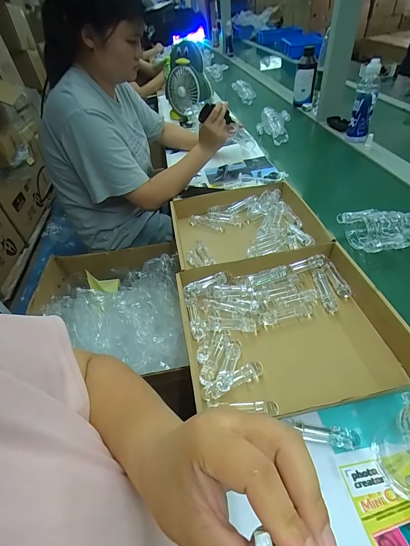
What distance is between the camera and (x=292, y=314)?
1.647 feet

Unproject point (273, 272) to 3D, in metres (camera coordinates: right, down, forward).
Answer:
(0.129, 0.000, 0.547)

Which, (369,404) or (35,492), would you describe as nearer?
(35,492)

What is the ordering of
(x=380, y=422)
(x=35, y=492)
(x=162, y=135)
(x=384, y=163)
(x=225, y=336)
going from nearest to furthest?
(x=35, y=492) → (x=380, y=422) → (x=225, y=336) → (x=384, y=163) → (x=162, y=135)

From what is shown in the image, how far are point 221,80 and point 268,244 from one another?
2.054 metres

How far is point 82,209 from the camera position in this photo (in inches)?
37.21

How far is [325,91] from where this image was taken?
120.4cm

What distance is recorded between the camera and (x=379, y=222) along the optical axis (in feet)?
2.003

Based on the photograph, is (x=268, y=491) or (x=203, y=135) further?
(x=203, y=135)

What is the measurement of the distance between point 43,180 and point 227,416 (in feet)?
8.337

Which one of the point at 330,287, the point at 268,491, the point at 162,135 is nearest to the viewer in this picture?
the point at 268,491

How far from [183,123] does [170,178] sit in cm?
59.4

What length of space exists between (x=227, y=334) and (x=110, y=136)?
62.2 cm

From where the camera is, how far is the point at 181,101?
1.403m

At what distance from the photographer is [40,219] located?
202.9cm

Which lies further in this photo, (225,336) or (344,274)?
(344,274)

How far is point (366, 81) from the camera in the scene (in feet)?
3.080

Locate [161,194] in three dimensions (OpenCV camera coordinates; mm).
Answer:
(-127, -229, 849)

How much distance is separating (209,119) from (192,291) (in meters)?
0.520

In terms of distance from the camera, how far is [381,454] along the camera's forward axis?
1.166 feet

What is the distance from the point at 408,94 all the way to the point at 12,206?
226.9cm

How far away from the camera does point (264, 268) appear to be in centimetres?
55.9

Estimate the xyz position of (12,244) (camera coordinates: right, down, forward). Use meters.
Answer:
(-1.184, -0.176, 1.783)
